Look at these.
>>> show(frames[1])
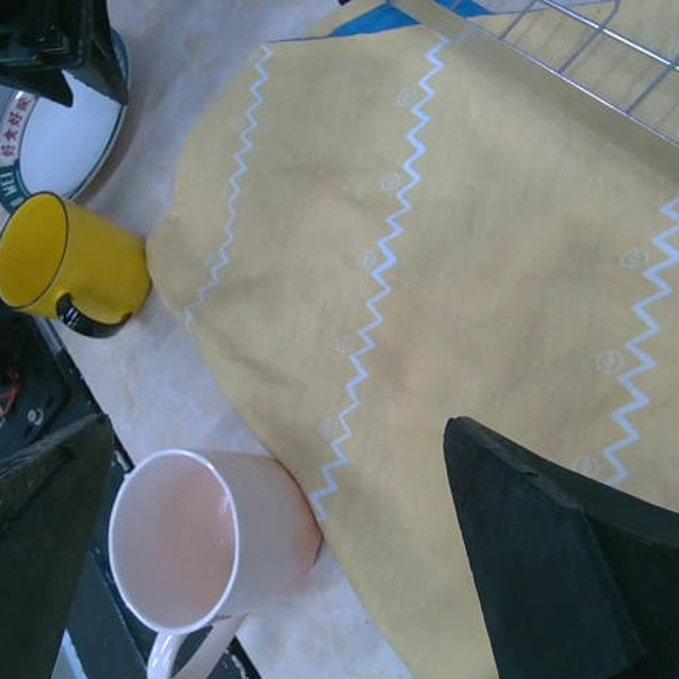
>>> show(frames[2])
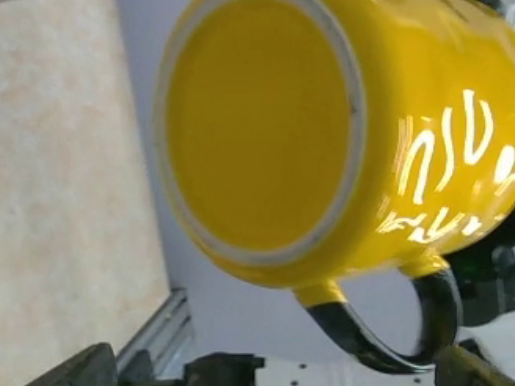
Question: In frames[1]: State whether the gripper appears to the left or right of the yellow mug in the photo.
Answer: Right

